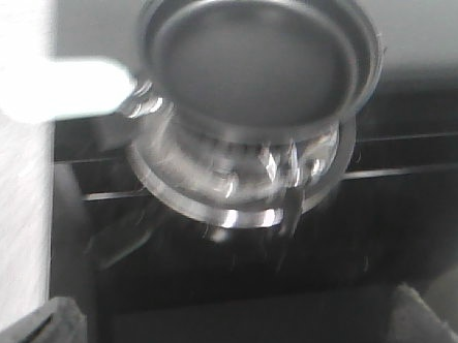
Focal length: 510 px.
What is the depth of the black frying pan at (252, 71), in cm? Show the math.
Real span ≈ 15.3 cm
Edge pixels: (145, 71), (379, 71)
Span in the image = 379 - 145 = 234 px
Distance = focal length · real span / span in the image = 510 · 15.3 / 234 = 33.3 cm
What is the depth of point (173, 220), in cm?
36.5
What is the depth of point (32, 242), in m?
0.351
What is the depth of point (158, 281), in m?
0.342
